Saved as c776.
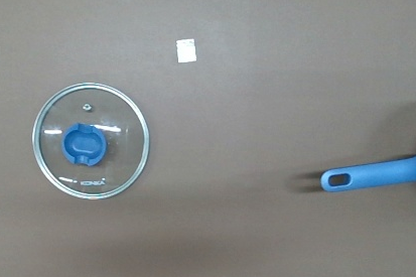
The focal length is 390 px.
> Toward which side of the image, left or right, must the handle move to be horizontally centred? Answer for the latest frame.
left
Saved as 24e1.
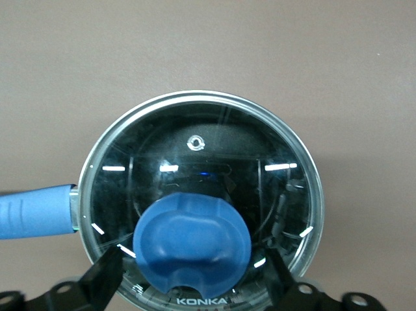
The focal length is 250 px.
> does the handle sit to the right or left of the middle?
left
